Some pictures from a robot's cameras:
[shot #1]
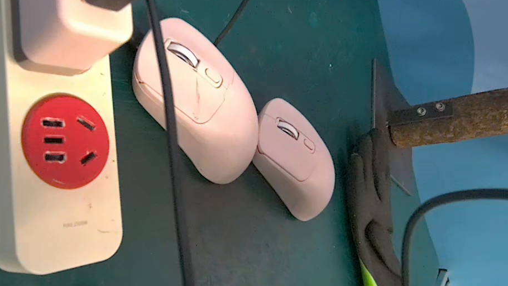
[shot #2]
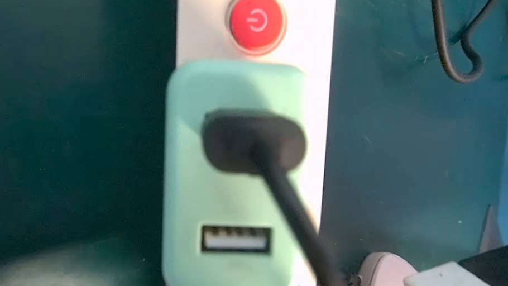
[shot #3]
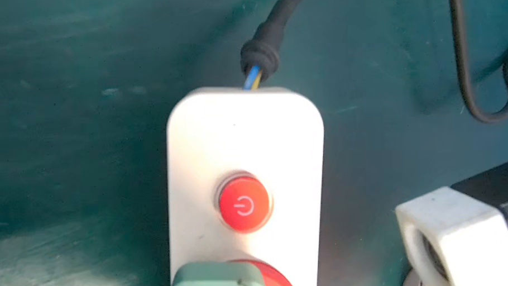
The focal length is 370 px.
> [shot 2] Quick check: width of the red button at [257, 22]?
0.6 inches
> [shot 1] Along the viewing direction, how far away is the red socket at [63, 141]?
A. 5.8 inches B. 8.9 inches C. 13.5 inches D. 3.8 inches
A. 5.8 inches
